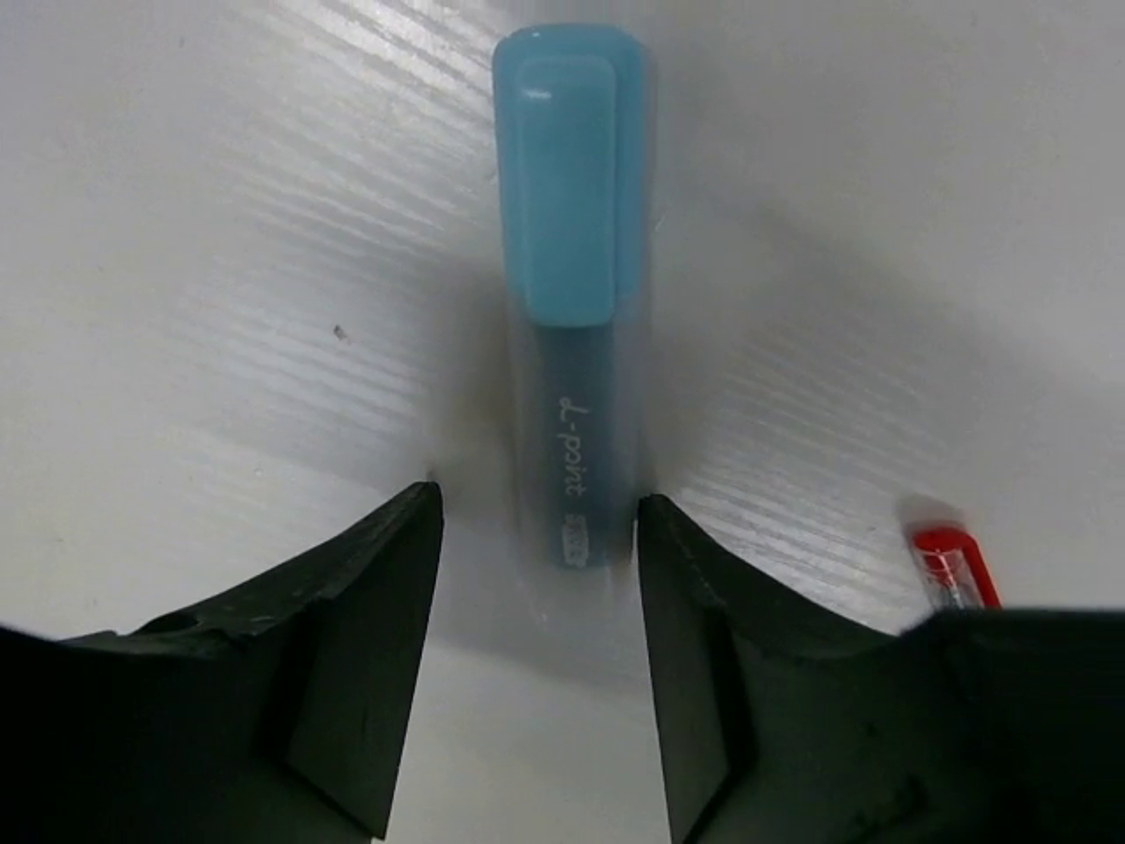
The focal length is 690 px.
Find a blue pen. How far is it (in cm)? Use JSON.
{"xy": [568, 83], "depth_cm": 10.5}
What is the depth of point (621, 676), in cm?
17.8
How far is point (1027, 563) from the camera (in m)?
0.158
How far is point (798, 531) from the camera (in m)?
0.156
